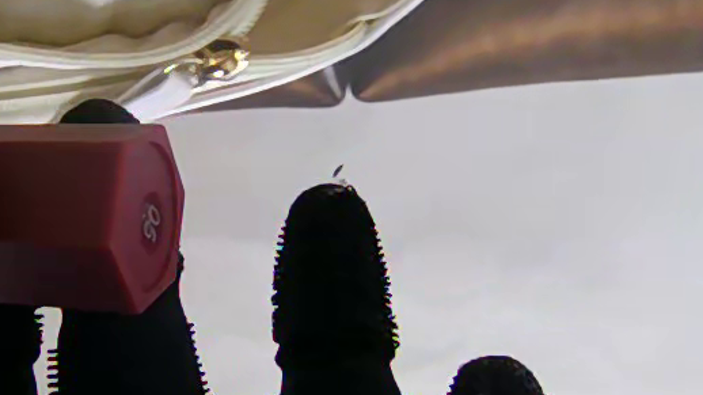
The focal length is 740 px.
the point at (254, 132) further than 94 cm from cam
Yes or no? no
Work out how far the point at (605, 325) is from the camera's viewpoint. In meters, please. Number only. 0.488
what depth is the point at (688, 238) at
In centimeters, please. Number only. 46.2
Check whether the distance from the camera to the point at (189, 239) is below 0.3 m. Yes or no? no
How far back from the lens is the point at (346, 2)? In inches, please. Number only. 7.1
